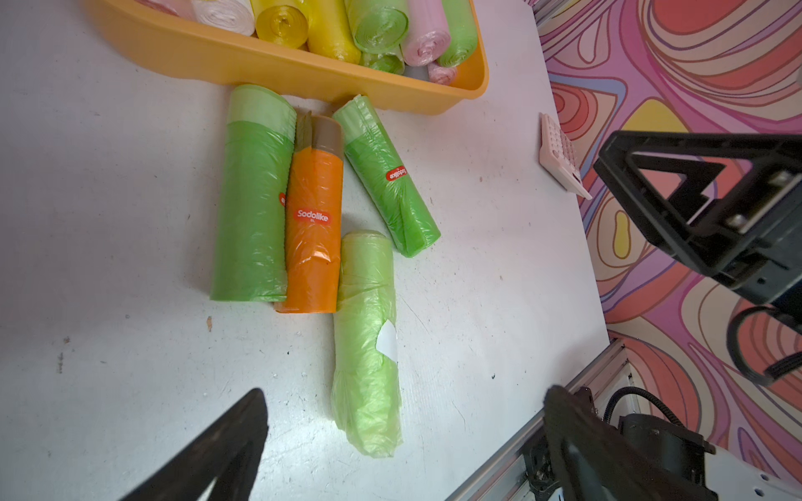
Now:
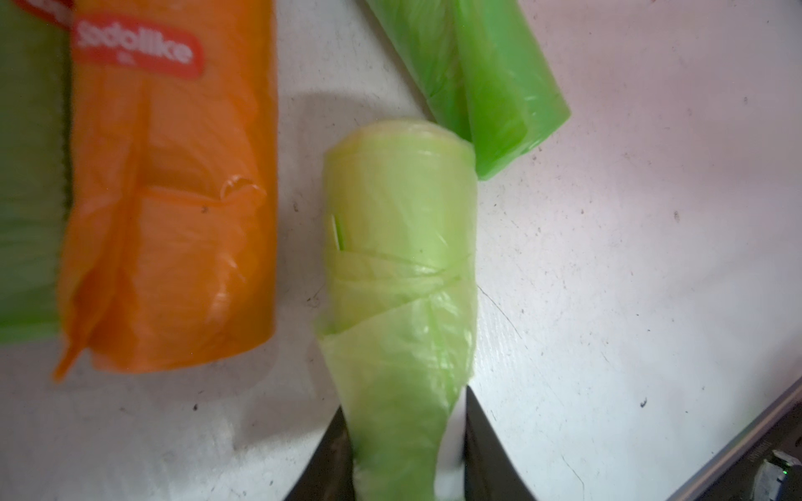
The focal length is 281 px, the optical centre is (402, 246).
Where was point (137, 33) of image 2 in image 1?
[315, 213]
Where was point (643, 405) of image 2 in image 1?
[493, 377]
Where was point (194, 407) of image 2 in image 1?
[287, 353]
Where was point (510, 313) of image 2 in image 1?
[423, 321]
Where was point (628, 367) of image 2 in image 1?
[483, 355]
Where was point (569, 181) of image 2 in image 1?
[448, 259]
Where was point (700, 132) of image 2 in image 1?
[509, 238]
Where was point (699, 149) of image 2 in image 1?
[509, 246]
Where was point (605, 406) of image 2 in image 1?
[473, 376]
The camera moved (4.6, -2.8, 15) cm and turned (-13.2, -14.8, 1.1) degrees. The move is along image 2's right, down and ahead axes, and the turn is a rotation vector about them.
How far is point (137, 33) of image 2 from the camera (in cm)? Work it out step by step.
In image 1: (315, 213)
Lens distortion: small, but non-square pixels can throw off triangulation
Depth by eye ~ 6.0 cm
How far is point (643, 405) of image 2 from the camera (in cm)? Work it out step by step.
In image 1: (493, 377)
Lens distortion: small, but non-square pixels can throw off triangulation
Depth by eye ~ 18.7 cm
